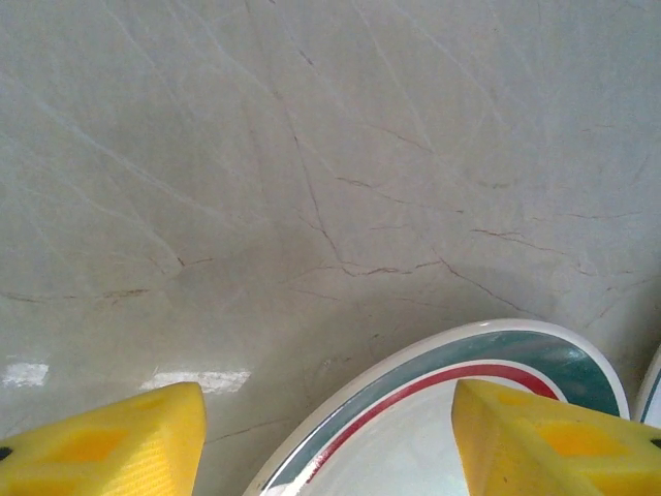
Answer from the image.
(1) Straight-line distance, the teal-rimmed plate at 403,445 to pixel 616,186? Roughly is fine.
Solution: approx 13 cm
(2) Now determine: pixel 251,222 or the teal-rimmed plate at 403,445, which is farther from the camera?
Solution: The farther one is the teal-rimmed plate at 403,445.
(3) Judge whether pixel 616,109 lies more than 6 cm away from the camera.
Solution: yes
